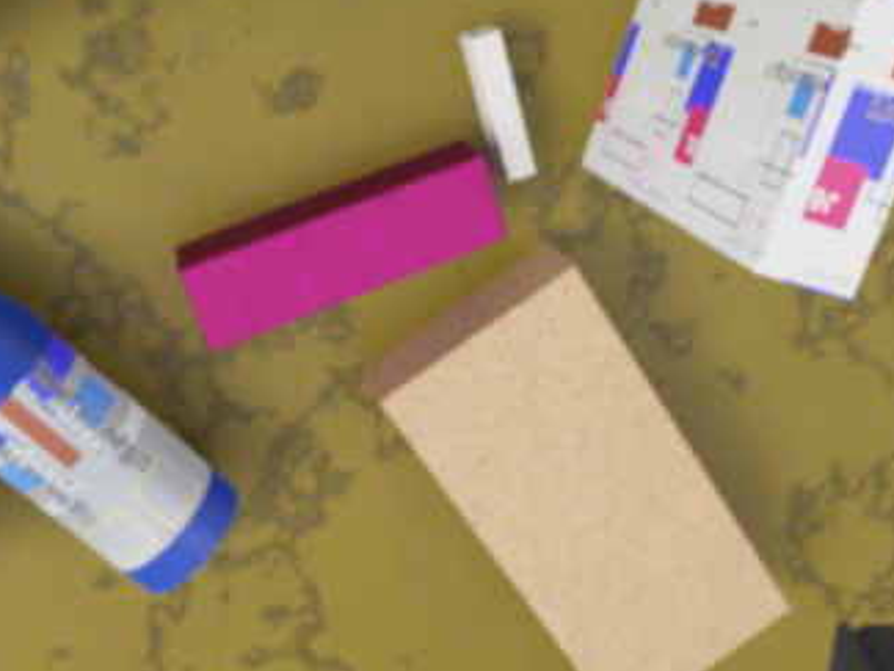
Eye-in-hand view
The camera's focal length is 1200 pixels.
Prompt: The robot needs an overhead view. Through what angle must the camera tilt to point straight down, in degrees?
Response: 25

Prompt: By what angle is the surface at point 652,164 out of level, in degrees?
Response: 90

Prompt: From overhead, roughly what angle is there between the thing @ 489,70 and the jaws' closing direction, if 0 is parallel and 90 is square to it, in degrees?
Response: 74

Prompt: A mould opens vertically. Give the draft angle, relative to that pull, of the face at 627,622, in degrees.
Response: 90

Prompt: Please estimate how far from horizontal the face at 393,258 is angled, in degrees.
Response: 0

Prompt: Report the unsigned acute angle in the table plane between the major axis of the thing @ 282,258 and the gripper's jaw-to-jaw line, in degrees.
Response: 18

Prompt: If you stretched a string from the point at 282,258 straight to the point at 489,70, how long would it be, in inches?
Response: 4

